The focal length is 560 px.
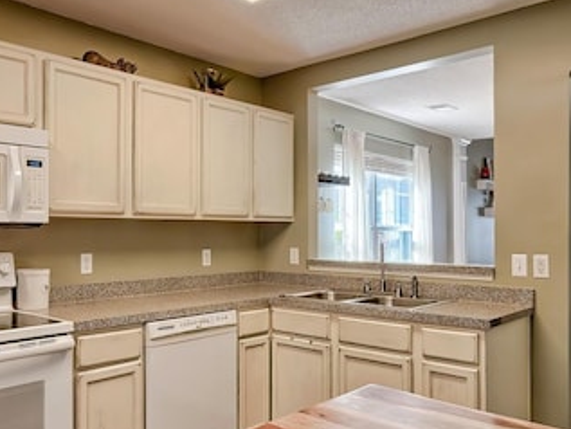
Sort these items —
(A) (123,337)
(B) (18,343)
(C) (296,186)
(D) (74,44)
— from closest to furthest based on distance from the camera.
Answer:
1. (B) (18,343)
2. (A) (123,337)
3. (D) (74,44)
4. (C) (296,186)

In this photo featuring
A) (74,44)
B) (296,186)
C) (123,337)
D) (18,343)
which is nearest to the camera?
(18,343)

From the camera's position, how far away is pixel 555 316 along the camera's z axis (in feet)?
10.1

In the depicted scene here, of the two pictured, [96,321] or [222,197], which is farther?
[222,197]

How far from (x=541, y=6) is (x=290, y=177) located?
6.14ft

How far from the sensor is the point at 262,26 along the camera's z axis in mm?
3317

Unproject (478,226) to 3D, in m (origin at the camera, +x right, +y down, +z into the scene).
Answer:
(2.58, 0.16, 7.97)

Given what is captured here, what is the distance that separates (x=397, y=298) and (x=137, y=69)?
2188 millimetres

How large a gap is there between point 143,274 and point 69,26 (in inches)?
61.2

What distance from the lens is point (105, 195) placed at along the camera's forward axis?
9.59 feet

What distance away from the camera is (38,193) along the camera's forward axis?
98.8 inches

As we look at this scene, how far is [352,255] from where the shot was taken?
5278mm

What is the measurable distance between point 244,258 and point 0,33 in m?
2.28

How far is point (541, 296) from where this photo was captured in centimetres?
315

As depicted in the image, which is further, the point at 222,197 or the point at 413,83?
the point at 413,83

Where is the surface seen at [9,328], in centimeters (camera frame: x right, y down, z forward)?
(-114, 47, 219)

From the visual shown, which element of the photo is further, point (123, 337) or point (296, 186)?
point (296, 186)

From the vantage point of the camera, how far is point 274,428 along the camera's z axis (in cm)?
142

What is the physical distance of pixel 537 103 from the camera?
319cm

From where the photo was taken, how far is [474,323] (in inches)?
106

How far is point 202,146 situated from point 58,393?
68.3 inches

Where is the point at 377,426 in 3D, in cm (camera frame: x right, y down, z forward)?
(22, 53, 143)

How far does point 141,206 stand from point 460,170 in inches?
216
